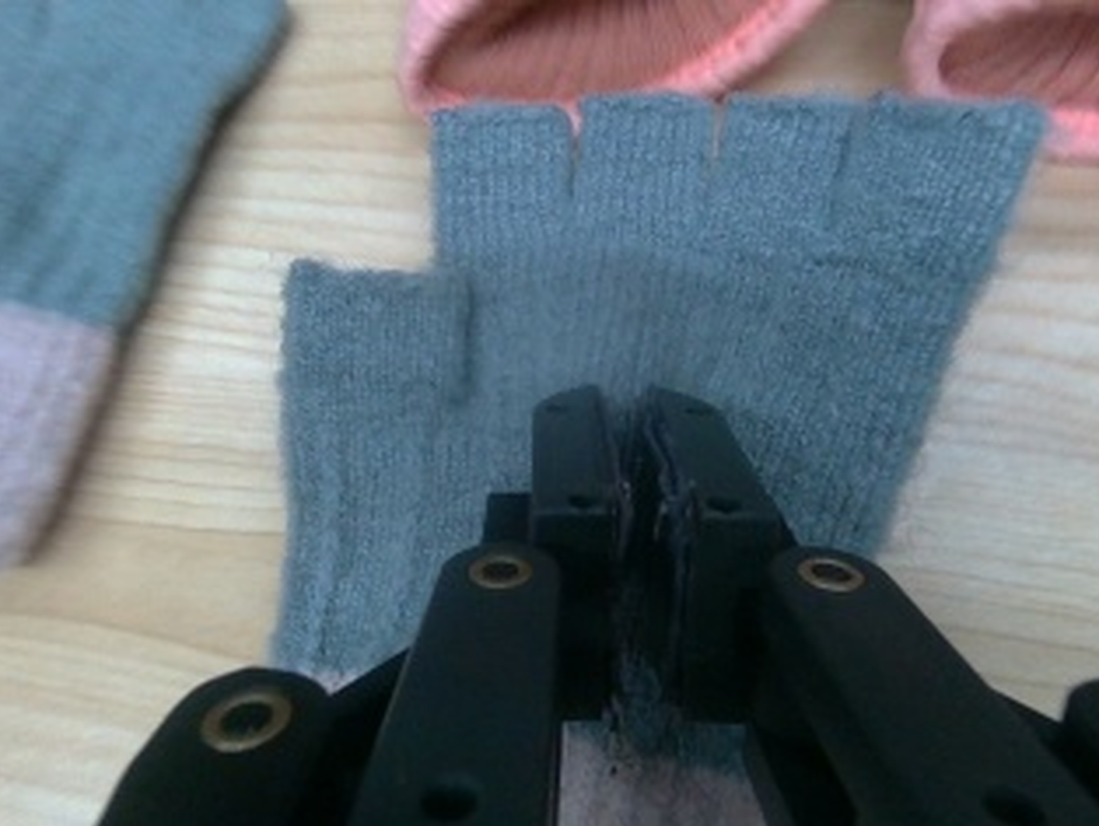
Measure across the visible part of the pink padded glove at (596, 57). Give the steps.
Real span ≈ 7.2 cm
Endpoints: (404, 57), (768, 57)
Span in the image = 768 − 404 = 364 px
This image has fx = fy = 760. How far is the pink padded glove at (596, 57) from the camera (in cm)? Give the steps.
Distance from the camera = focal length × real span ÷ span in the image = 760 × 7.2 ÷ 364 = 15.0 cm
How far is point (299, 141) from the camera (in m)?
0.18
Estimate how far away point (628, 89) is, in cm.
15.0
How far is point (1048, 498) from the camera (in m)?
0.13
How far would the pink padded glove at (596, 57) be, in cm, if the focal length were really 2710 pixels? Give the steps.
Distance from the camera = focal length × real span ÷ span in the image = 2710 × 7.2 ÷ 364 = 53.6 cm
